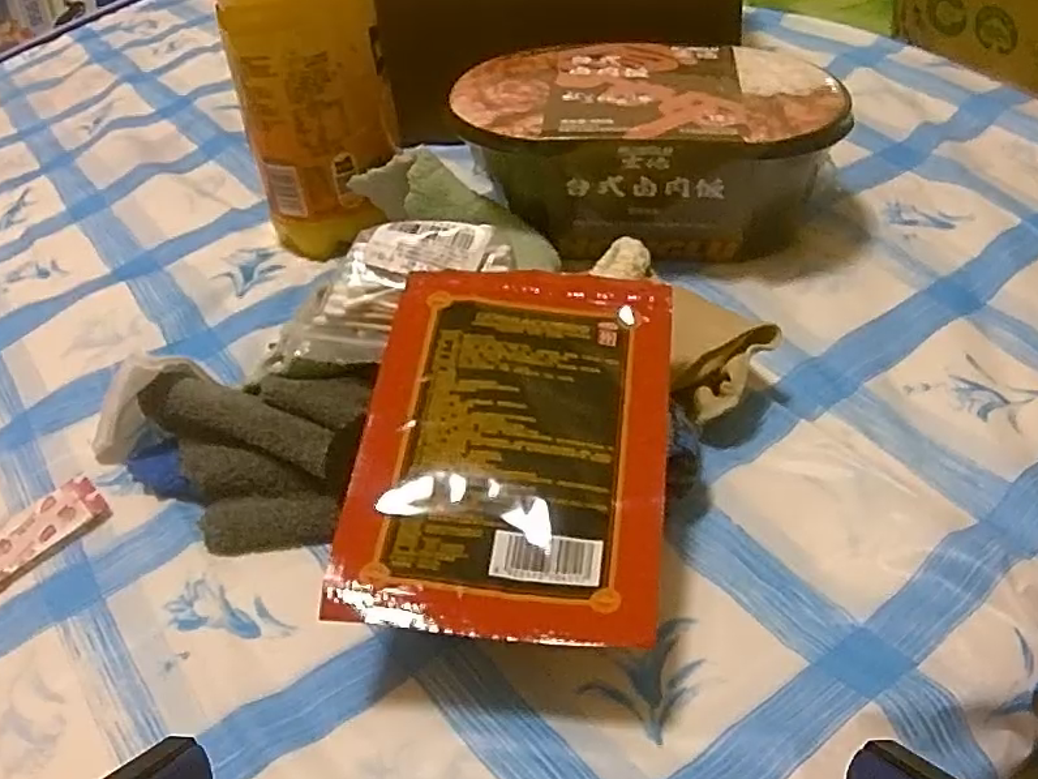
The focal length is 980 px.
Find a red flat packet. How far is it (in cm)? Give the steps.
Pixel: (510, 461)
Endpoints: (362, 431), (668, 464)
Size in the image = √((668 - 362)² + (464 - 431)²) = 308 px
Actual size ≈ 11.1 cm
Distance from the camera = focal length × actual size / size in the image = 980 × 11.1 / 308 = 35.3 cm
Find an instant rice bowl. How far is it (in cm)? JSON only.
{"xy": [648, 148], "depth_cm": 44.1}
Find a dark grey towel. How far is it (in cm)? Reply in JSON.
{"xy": [266, 471], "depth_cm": 40.0}
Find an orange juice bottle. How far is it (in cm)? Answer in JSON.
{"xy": [295, 30], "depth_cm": 44.6}
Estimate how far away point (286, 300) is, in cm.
51.7
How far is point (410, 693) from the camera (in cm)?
34.1
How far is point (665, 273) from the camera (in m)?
0.499
